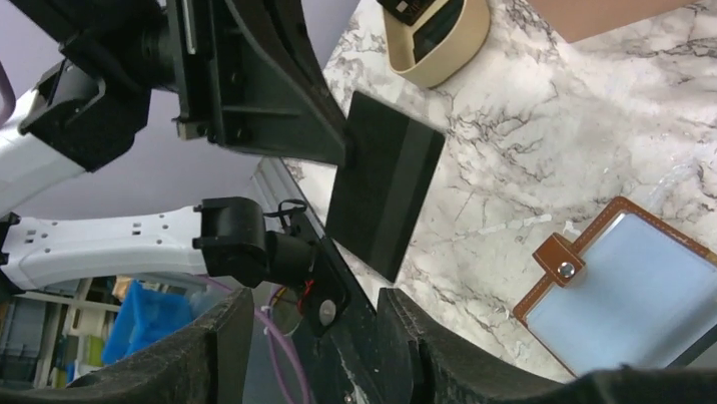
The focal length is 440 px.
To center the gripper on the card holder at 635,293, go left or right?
Going by the photo, right.
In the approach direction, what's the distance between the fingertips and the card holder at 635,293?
I'd say 5.2 cm.
